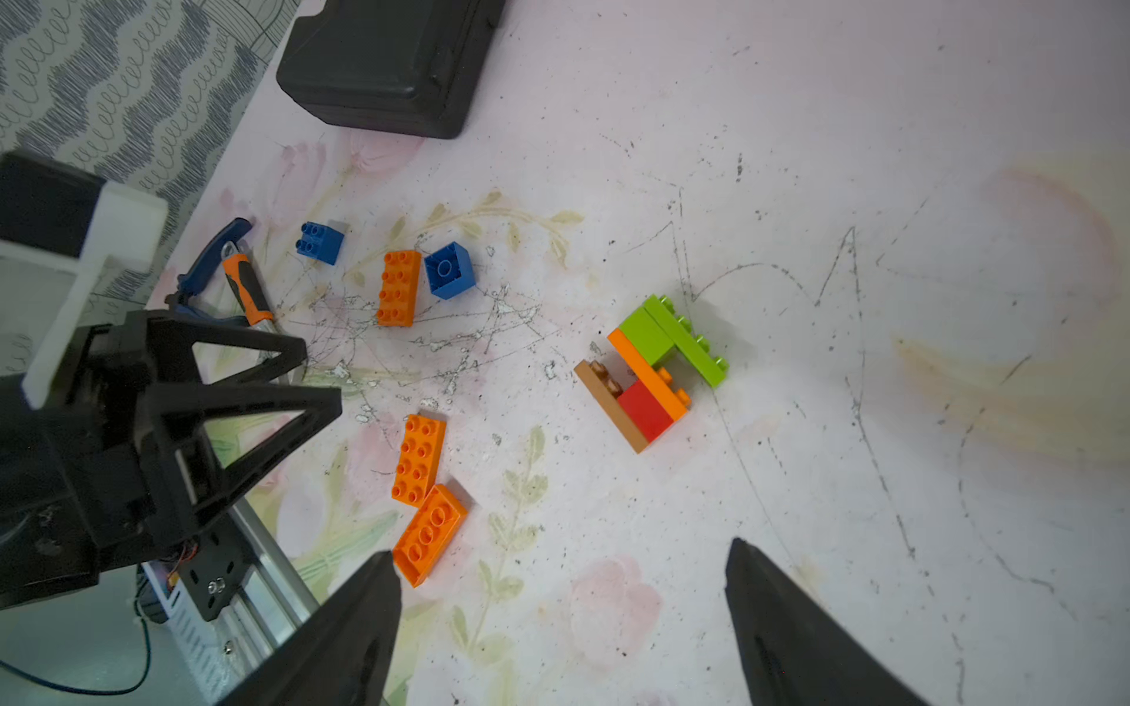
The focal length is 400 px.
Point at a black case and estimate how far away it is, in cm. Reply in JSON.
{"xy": [392, 60], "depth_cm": 31.8}
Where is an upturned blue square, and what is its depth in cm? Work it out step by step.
Location: (449, 269)
Opposite edges: (438, 250), (460, 293)
Span in pixels = √((460 - 438)² + (293 - 250)²) = 48 px
True span ≈ 4.0 cm
Depth = focal length · true span / span in pixels = 400 · 4.0 / 48 = 33.3 cm
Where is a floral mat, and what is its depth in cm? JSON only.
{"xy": [857, 183], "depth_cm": 24.4}
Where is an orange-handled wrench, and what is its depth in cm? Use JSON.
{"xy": [245, 287], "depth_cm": 41.9}
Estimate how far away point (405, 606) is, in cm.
30.7
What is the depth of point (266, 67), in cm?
52.6
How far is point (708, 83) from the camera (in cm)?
28.9
